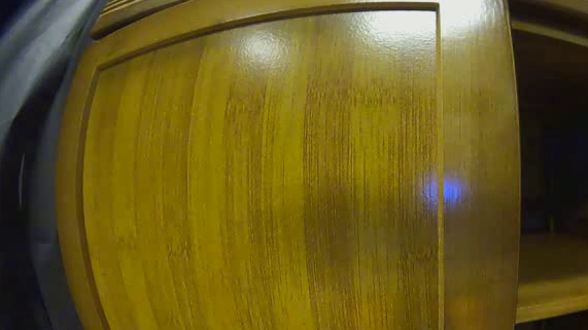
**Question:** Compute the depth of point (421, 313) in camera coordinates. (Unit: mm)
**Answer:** 123 mm

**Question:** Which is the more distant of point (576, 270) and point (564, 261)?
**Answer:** Point (564, 261)

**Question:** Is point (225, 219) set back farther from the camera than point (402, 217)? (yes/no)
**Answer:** Yes

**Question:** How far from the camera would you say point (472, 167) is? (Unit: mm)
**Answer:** 126 mm

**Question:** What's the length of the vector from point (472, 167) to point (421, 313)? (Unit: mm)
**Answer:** 78 mm

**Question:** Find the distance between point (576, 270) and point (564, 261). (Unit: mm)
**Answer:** 43 mm

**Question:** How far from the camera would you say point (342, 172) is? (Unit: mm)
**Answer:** 144 mm

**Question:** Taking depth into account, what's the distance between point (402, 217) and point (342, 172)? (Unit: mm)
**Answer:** 35 mm

